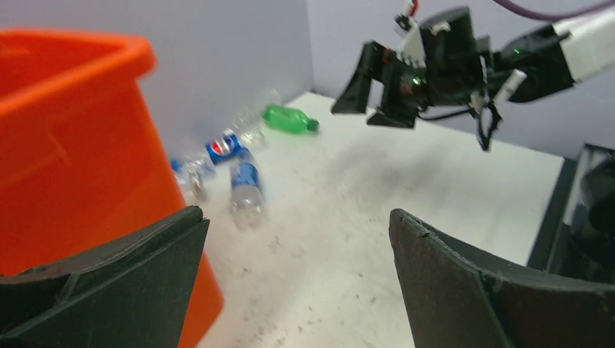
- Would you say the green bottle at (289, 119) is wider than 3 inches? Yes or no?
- No.
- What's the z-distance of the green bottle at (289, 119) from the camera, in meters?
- 0.816 meters.
